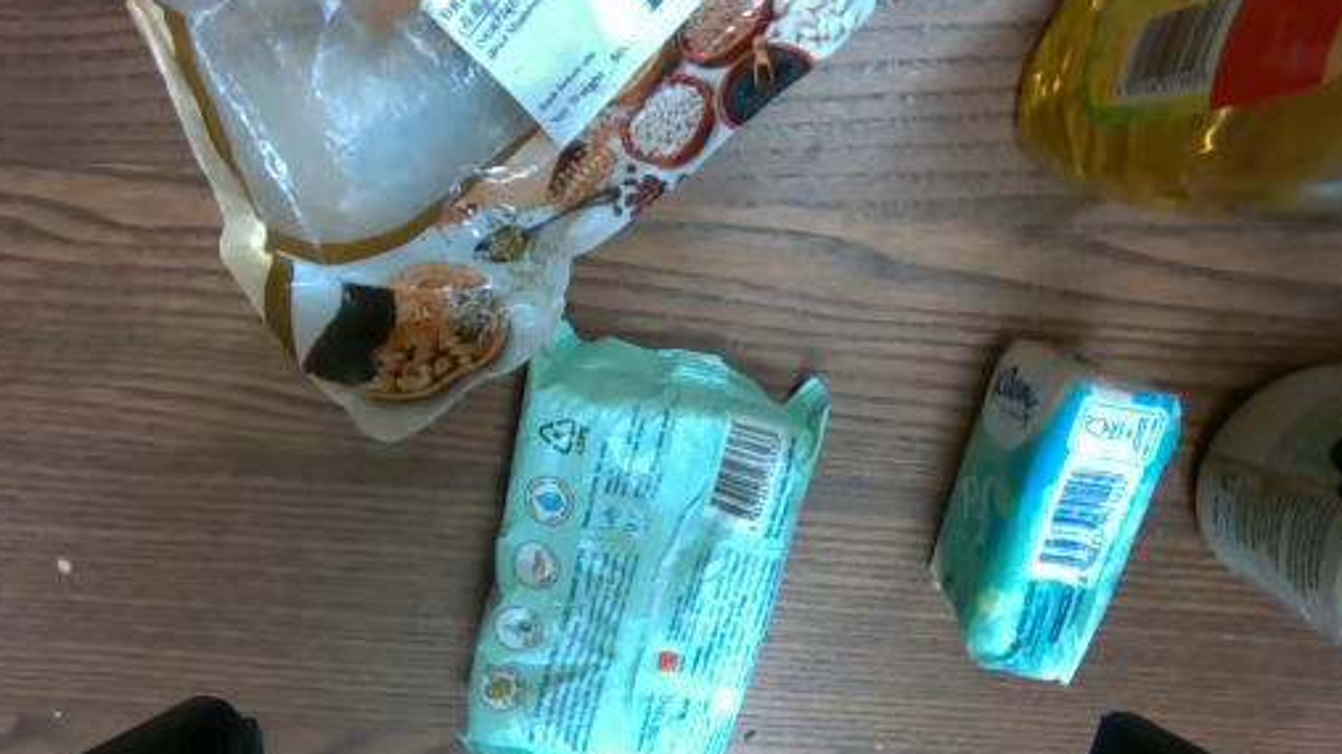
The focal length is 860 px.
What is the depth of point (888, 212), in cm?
22.2
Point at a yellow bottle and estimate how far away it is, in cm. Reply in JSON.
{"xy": [1277, 88], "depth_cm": 12.9}
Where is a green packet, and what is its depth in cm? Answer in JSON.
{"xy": [665, 459], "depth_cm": 21.7}
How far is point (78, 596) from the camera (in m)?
0.250
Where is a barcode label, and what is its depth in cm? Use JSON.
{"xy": [753, 456], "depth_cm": 21.8}
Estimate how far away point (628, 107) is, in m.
0.181
